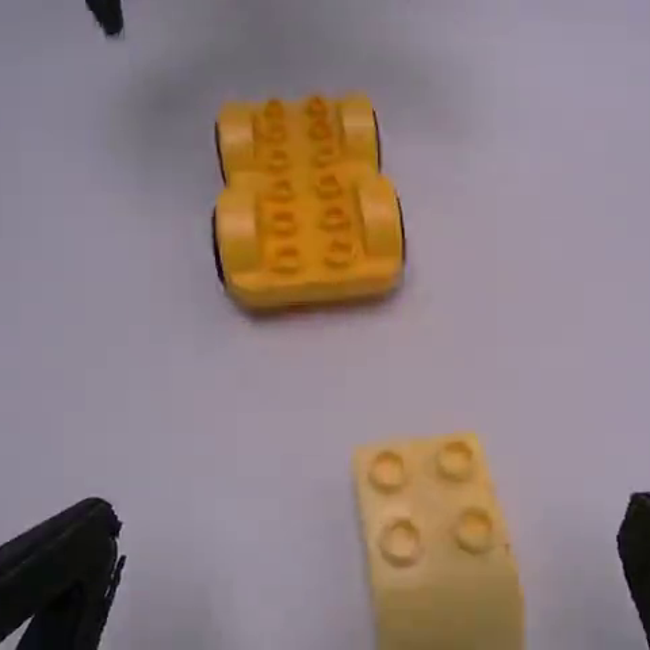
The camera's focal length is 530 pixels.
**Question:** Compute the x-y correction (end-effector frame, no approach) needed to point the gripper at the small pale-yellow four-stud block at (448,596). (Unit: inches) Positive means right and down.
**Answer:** +0.6, +1.0

